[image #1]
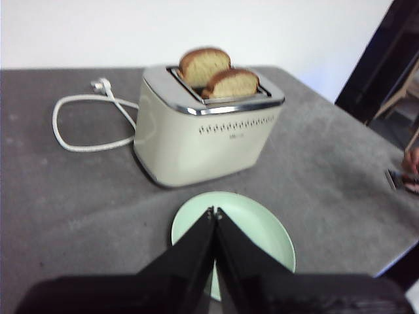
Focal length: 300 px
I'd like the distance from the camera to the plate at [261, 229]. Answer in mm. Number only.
513
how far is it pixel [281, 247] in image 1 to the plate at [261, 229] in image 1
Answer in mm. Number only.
43
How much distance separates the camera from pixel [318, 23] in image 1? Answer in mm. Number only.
1217
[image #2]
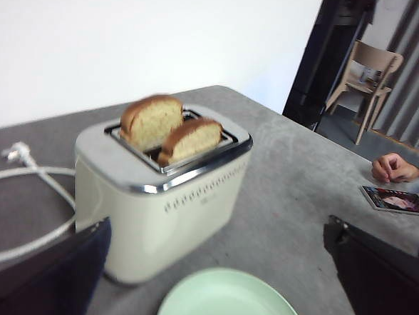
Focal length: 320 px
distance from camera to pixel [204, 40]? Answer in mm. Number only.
1049
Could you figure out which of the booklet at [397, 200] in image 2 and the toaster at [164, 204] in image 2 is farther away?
booklet
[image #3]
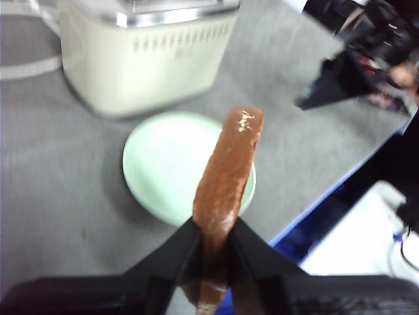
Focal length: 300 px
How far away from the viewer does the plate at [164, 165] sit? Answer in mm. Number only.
441
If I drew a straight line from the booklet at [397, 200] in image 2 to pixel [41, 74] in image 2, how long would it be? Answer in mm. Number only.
868
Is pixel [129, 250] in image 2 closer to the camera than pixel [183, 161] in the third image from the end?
yes
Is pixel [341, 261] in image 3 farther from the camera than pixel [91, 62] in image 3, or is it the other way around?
pixel [341, 261] in image 3
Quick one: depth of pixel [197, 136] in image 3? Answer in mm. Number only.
491
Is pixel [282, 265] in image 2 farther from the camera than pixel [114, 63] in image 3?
yes
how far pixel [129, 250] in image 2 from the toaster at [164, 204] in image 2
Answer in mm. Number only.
80
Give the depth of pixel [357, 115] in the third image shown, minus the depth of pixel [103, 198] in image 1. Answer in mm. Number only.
203
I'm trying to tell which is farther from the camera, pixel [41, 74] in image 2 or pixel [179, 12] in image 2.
pixel [179, 12] in image 2
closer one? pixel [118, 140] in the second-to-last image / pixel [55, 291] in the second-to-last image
pixel [55, 291] in the second-to-last image
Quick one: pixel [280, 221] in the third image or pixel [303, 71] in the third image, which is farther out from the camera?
pixel [303, 71] in the third image
